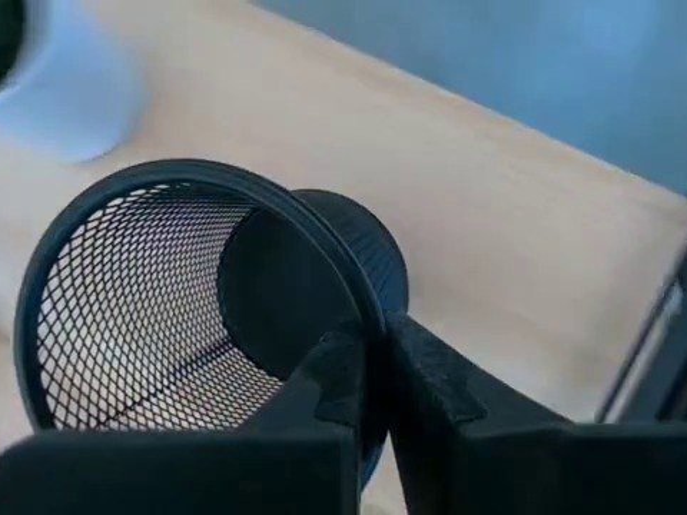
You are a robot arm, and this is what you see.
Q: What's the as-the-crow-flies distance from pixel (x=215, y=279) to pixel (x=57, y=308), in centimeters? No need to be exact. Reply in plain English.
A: The Euclidean distance from pixel (x=215, y=279) to pixel (x=57, y=308) measures 5 centimeters.
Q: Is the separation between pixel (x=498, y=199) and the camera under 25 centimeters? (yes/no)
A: No
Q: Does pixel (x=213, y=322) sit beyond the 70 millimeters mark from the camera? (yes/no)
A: Yes
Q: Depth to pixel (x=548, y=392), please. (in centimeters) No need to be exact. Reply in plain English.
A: In camera coordinates, pixel (x=548, y=392) has a depth of 33 centimeters.
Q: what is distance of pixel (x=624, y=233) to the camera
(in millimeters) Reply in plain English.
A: Pixel (x=624, y=233) appears at a camera distance of 332 millimeters.
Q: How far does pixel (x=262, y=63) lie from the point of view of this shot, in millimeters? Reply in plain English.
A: Pixel (x=262, y=63) sits 387 millimeters from the camera.
